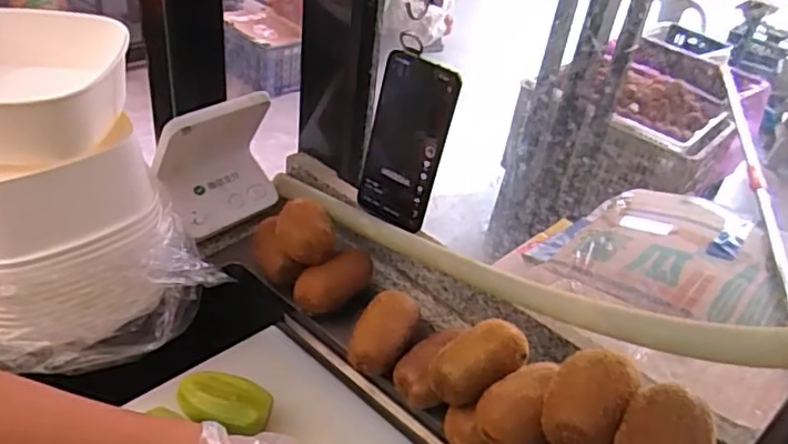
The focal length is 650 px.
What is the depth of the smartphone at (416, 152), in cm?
60.7
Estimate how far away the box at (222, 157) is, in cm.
64.2
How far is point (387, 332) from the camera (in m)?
0.538
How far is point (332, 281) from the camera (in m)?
0.582
